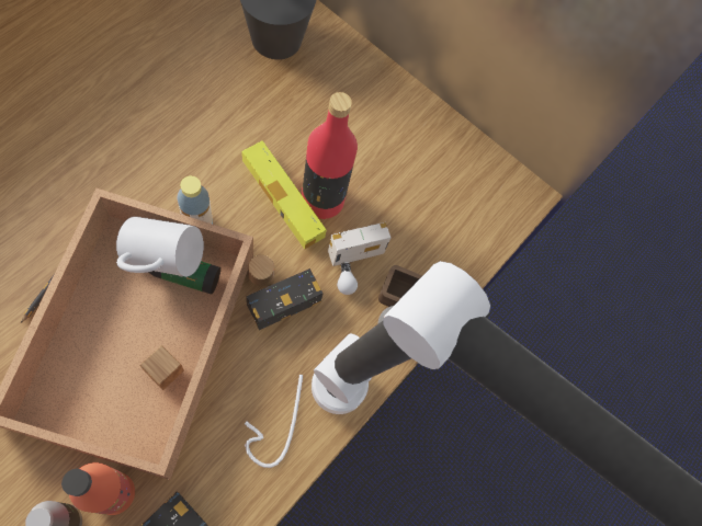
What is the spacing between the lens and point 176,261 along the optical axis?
1.027 meters

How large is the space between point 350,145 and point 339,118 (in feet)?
0.242

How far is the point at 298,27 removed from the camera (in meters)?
1.247

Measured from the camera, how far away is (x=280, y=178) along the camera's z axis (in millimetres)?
1207

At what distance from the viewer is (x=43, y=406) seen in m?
1.058

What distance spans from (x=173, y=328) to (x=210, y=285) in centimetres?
9.1

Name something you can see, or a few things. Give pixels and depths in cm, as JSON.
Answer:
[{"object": "mug", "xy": [159, 247], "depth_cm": 103.1}, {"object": "box", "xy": [283, 194], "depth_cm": 119.7}, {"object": "bottle", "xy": [330, 160], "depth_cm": 104.6}]

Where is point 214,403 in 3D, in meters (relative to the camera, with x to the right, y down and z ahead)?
(-0.211, 0.218, 1.092)

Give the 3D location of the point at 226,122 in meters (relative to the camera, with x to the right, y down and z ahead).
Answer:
(-0.225, -0.254, 1.273)

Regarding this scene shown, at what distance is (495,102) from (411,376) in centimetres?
84.1

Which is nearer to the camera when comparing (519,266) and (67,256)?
(67,256)

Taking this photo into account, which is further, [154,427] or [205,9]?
[205,9]

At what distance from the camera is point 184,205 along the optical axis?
1092mm

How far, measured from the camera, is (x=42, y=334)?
105.3 centimetres

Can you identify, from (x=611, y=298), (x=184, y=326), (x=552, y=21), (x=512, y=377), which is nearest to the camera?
(x=512, y=377)

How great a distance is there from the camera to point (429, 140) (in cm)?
131.0

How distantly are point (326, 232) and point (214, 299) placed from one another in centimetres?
22.3

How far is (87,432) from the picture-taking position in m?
1.052
